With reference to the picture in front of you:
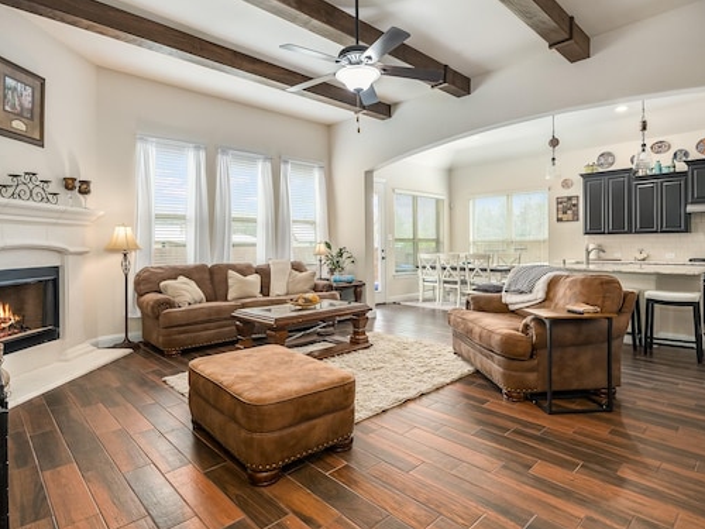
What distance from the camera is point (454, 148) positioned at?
28.2 ft

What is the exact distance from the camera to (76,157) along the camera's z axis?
15.0ft

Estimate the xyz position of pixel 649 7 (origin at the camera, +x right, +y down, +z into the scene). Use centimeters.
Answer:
(260, -225, 365)

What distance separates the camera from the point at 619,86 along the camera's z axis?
13.2 ft

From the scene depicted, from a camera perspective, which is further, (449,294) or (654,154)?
(449,294)

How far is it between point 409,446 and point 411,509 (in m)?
0.58

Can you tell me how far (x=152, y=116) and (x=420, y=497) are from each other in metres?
5.22

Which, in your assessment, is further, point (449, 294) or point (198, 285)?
point (449, 294)

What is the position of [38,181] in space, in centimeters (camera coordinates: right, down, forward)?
(-297, -79, 407)

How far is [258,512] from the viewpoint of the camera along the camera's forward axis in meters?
1.89

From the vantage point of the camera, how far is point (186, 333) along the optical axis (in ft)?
15.0

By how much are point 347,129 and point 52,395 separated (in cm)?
534

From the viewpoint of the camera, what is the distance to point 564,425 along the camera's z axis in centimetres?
273

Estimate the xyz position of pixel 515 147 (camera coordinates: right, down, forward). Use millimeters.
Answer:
(3172, -2284, 8205)

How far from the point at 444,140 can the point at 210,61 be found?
2.97 m

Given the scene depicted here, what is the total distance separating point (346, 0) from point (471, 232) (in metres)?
6.67

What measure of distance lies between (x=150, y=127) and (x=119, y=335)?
100 inches

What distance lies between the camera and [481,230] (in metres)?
9.30

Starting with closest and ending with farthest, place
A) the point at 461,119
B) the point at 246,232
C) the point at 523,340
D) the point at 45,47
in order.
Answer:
the point at 523,340 < the point at 45,47 < the point at 461,119 < the point at 246,232

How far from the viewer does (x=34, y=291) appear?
422cm

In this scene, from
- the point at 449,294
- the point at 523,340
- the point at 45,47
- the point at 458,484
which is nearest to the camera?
the point at 458,484

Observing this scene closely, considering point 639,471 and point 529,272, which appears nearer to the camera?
point 639,471

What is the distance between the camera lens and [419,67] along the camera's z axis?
14.8 ft
